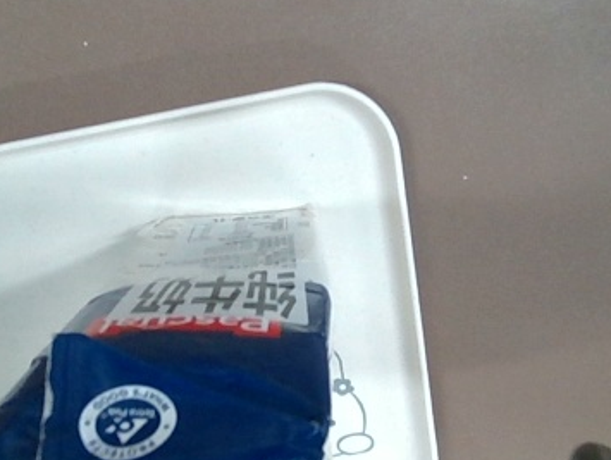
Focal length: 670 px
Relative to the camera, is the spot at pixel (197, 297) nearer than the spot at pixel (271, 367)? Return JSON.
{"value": false}
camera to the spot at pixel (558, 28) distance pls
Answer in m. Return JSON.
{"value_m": 0.291}
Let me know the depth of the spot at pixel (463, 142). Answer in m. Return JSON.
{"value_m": 0.300}
